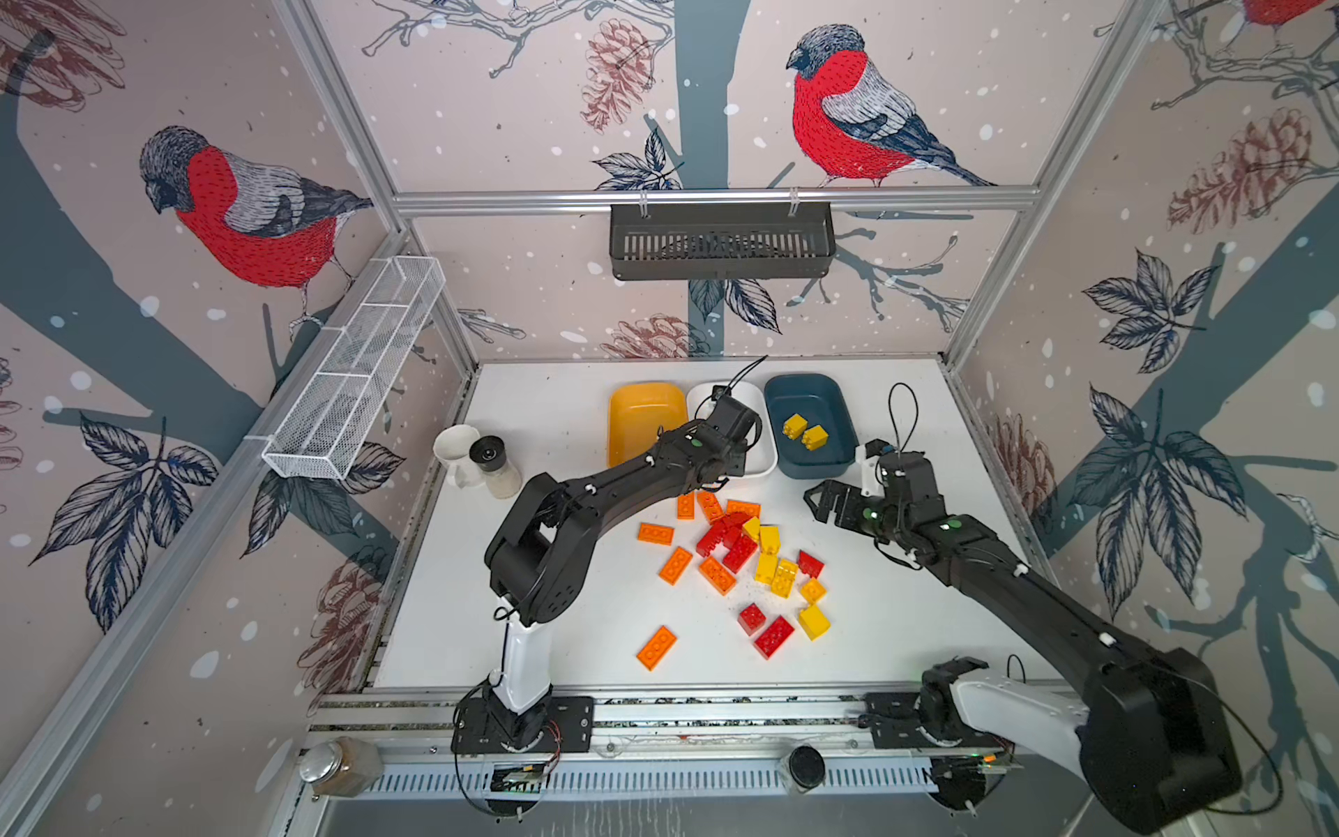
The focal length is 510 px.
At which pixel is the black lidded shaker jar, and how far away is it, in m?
(489, 450), 0.930 m
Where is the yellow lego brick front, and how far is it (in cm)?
(814, 622), 82.8 cm
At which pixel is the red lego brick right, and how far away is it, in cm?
(810, 566), 88.0 cm
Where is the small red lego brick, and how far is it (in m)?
(750, 618), 0.812 m
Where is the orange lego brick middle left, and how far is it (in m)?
(675, 563), 0.902 m
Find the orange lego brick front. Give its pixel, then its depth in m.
(660, 642), 0.816 m
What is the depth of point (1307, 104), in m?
0.531
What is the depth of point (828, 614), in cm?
83.8
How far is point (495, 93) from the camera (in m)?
0.833
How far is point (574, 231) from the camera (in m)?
1.020
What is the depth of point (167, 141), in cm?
56.8
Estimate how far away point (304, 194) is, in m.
0.765
